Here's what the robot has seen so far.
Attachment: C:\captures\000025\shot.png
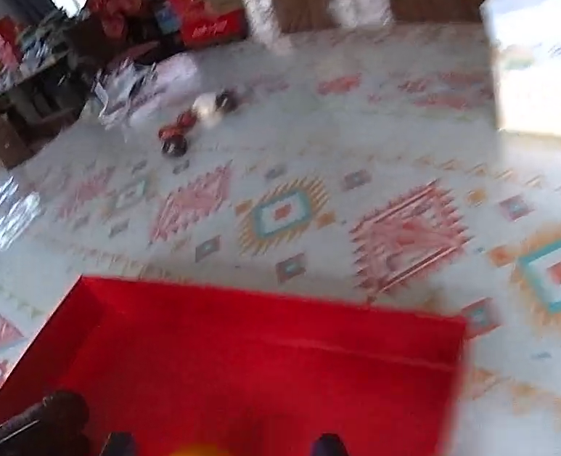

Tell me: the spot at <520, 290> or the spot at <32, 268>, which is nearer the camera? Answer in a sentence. Between the spot at <32, 268> and the spot at <520, 290>, the nearer to the camera turns out to be the spot at <520, 290>.
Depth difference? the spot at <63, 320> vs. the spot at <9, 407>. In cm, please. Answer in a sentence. Taking the spot at <9, 407> as the reference, the spot at <63, 320> is farther away by 4.2 centimeters.
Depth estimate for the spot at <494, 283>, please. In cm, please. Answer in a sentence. By my estimate, the spot at <494, 283> is 20.8 centimeters from the camera.
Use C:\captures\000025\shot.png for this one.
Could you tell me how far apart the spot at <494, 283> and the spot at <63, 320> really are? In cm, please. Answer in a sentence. A string stretched from the spot at <494, 283> to the spot at <63, 320> would measure 25.1 centimeters.
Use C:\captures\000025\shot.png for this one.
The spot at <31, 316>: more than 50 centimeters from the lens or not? No.
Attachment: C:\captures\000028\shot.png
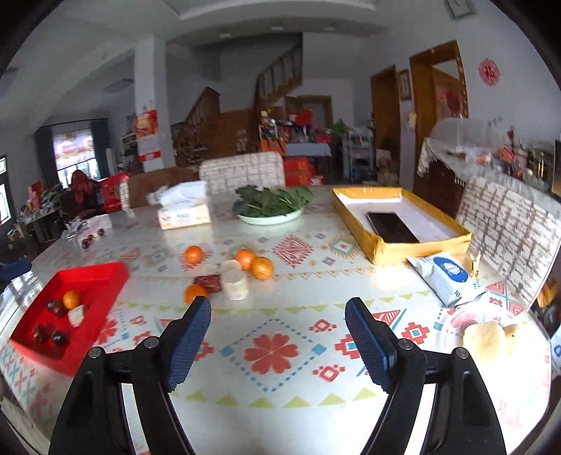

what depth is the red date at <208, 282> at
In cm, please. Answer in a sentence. In this image, the depth of the red date at <208, 282> is roughly 28.0 centimeters.
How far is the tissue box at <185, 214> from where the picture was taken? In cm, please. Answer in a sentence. The camera depth at the tissue box at <185, 214> is 50.8 centimeters.
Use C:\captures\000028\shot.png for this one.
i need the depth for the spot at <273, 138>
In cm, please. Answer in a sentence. The range from the camera to the spot at <273, 138> is 261.9 centimeters.
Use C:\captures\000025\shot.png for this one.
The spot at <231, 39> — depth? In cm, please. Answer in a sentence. The z-distance from the camera to the spot at <231, 39> is 257.2 centimeters.
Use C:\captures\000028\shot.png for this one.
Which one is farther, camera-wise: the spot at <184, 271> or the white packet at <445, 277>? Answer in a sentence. Out of the spot at <184, 271> and the white packet at <445, 277>, the one further from the camera is the spot at <184, 271>.
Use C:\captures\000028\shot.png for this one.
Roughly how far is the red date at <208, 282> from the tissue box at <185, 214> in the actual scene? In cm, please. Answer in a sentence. A straight line from the red date at <208, 282> to the tissue box at <185, 214> would be 29.6 centimeters long.
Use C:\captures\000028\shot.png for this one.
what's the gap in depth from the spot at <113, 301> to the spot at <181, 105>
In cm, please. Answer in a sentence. Behind the spot at <113, 301>, at a greater camera distance, sits the spot at <181, 105>, by 404.8 centimeters.
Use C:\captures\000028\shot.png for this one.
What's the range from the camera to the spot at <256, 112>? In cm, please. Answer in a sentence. Measured from the camera, the spot at <256, 112> is 293.6 centimeters away.
